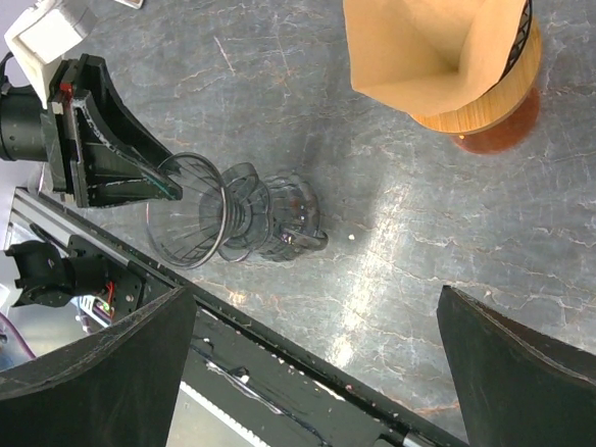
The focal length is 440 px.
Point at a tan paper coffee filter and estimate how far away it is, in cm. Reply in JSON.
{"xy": [429, 45], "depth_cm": 30.4}
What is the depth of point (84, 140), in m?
0.339
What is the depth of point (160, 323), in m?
0.118
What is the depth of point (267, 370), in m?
0.566
